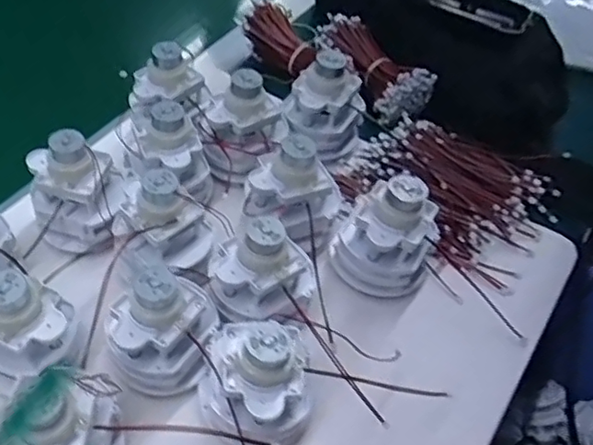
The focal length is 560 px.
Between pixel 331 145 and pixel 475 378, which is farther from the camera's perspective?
pixel 331 145

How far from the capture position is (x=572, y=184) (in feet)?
1.78

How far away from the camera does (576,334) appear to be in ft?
2.52

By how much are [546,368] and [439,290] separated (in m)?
0.47

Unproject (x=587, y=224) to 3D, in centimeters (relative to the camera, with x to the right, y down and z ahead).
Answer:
(24.1, 0.5, 53.7)

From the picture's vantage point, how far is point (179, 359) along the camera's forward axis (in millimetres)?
326

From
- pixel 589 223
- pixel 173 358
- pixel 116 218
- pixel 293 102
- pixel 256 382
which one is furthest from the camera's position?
pixel 589 223

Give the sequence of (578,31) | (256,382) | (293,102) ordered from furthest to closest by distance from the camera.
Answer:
(578,31)
(293,102)
(256,382)

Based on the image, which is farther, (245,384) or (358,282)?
(358,282)

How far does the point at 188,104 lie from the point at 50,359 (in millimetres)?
240

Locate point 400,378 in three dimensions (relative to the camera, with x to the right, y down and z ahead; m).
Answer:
(0.077, 0.121, 0.447)

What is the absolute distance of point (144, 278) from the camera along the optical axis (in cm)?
30.7

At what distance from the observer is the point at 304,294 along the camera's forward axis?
376mm

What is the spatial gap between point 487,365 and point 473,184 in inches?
6.06

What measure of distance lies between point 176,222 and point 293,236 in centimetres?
9.4

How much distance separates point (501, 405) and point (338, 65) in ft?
0.92

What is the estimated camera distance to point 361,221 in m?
0.40

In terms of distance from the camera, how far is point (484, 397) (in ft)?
1.42

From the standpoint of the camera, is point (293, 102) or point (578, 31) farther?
point (578, 31)

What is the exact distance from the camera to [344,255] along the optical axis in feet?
1.37

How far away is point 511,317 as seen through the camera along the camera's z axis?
1.416ft

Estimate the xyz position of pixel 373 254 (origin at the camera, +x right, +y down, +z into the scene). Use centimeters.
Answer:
(5.1, 2.3, 40.8)

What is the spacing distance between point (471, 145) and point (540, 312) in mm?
164
